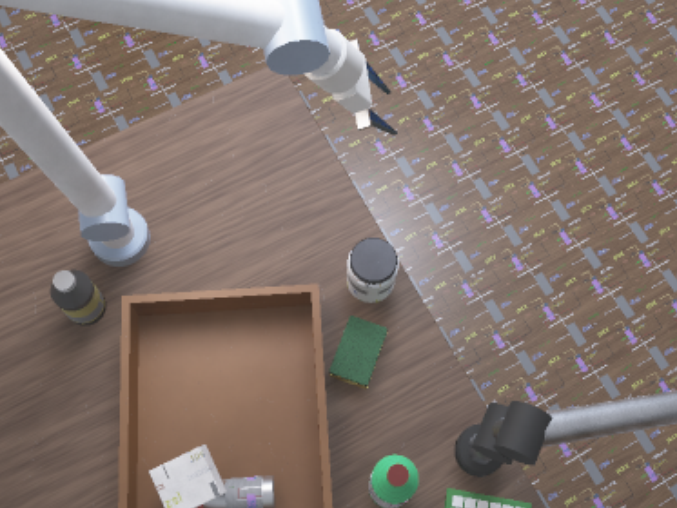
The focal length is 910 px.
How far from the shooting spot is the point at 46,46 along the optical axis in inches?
105.84

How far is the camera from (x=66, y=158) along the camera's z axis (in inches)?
46.63

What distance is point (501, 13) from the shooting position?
2.759 m

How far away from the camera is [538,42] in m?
2.727

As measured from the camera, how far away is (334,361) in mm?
1427

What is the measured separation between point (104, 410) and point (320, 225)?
451 mm

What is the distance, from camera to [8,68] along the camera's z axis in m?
1.004

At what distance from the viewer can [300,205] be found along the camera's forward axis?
60.93 inches

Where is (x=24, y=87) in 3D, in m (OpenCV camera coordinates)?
(-0.353, -0.187, 1.046)

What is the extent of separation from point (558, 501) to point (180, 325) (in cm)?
124.3

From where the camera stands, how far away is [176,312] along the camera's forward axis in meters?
1.474

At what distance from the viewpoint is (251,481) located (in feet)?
4.415

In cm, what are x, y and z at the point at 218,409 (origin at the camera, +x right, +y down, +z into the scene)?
(-18.5, 24.0, 142.7)

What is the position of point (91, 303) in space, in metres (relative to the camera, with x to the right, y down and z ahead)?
(-0.374, 0.076, 1.408)

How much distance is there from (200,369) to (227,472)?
0.546 feet

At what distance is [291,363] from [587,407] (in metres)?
0.479

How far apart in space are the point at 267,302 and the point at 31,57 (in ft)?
5.196
